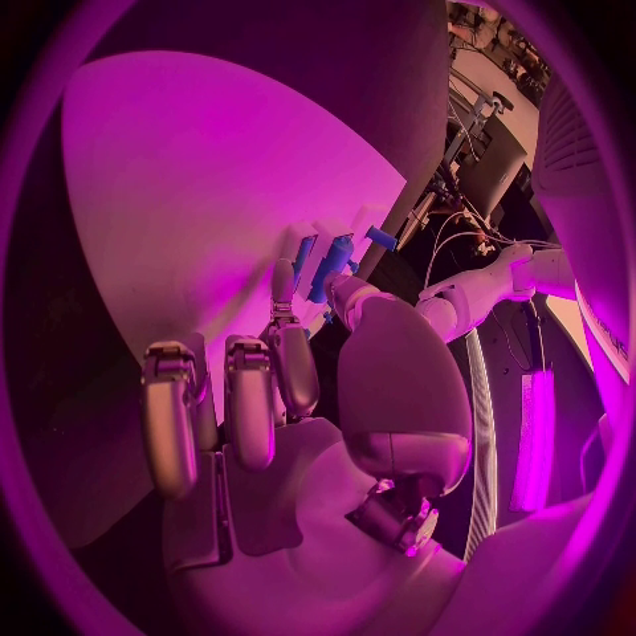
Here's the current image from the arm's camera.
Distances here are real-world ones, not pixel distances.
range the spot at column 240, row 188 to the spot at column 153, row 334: 8 cm.
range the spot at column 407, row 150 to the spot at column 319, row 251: 20 cm.
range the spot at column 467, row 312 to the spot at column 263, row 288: 41 cm.
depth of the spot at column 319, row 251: 14 cm.
